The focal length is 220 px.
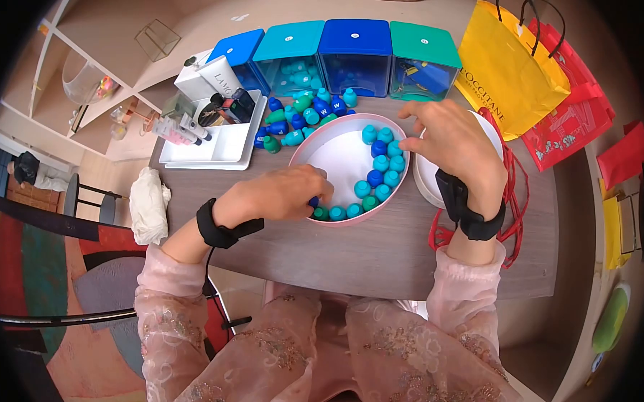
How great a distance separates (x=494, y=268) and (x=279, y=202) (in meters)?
0.263

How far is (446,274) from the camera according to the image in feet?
0.758

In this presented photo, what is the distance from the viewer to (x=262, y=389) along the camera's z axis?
0.154 meters

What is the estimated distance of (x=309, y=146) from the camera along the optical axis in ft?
1.179

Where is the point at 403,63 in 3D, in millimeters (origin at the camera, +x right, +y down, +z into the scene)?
(158, -271, 350)

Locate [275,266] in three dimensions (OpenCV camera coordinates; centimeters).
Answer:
(-7.9, 11.2, 36.3)

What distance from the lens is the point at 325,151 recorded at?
0.389 metres

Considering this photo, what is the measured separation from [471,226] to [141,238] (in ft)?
1.894

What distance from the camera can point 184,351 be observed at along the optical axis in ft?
0.540

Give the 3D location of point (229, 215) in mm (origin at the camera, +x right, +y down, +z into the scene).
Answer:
(-99, 15, 223)

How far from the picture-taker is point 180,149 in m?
0.454

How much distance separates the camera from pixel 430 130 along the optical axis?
0.183 m

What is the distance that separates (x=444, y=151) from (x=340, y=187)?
21.3cm

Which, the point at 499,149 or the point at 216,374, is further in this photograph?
the point at 499,149

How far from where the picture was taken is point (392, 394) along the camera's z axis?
0.159 m

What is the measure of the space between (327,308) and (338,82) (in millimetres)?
480

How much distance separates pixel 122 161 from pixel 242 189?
1.972 m

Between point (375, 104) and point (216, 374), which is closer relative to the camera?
point (216, 374)

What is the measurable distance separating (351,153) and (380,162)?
0.064 m

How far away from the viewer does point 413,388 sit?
0.155m
